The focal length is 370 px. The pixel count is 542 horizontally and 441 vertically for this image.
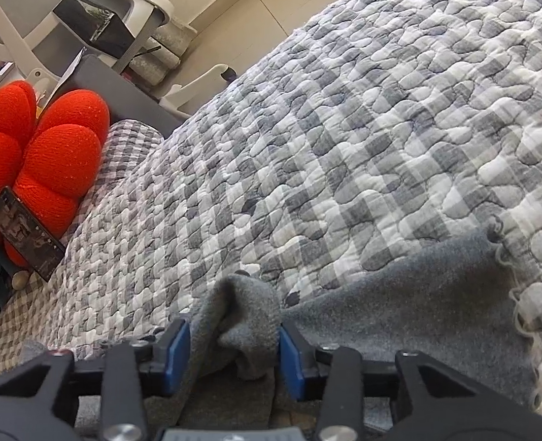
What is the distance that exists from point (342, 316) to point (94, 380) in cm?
10.0

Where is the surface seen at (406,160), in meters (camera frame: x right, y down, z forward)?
(0.075, -0.034, 0.191)

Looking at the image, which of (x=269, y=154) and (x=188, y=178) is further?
(x=188, y=178)

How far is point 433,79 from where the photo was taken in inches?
8.03

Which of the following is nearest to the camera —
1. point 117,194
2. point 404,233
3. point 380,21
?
point 404,233

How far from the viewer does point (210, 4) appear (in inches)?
73.06

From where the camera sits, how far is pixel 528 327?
0.375 ft

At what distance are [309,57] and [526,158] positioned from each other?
213 millimetres

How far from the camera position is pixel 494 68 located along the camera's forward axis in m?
0.177

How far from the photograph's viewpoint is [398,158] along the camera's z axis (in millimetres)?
195

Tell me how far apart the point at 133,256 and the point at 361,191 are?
9.42 inches

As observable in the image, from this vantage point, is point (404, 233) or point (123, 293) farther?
point (123, 293)

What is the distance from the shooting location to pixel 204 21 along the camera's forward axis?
1.904 m

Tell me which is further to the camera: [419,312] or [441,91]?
[441,91]

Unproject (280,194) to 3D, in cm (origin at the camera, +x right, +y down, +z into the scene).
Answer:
(0.6, -1.7, 24.0)

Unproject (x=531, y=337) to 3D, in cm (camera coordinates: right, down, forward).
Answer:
(10.4, 4.3, 11.1)

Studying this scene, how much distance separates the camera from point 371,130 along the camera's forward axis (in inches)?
8.59

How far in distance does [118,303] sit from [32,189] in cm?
31.1

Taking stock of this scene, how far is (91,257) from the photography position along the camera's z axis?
40.5cm

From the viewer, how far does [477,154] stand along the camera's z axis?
6.47 inches

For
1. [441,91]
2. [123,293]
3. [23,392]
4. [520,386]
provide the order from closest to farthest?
[23,392]
[520,386]
[441,91]
[123,293]

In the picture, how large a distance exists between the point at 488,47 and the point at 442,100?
0.057 m

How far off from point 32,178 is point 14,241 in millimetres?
107
